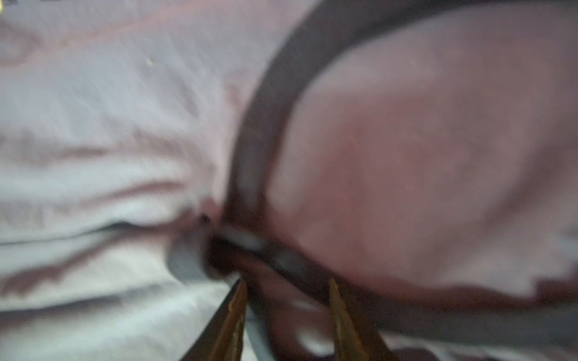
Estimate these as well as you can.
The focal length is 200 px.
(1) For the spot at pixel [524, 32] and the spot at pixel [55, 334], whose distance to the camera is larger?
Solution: the spot at pixel [55, 334]
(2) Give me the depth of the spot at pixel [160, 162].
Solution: about 0.103m
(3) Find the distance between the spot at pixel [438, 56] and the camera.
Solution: about 0.087m
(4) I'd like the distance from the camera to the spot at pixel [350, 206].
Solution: about 0.097m
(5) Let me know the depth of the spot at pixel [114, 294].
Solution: about 0.105m
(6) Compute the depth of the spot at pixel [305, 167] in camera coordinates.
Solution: about 0.098m
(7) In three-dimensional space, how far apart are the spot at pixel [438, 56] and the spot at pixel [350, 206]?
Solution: about 0.071m
